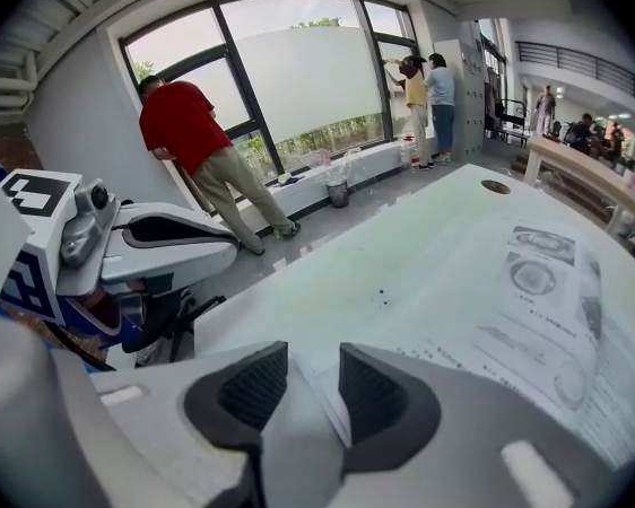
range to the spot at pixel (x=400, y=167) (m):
2.10
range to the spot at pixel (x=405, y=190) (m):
1.81
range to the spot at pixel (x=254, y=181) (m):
1.24
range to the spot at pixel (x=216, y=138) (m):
0.93
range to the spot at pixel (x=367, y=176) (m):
1.93
